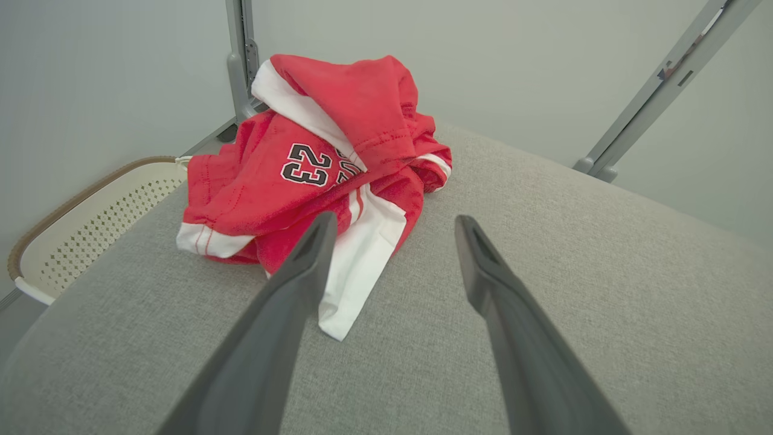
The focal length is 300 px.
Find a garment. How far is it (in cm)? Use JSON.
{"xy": [350, 103], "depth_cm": 19.7}
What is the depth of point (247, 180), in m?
0.201
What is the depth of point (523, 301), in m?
0.071
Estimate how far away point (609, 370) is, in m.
0.224
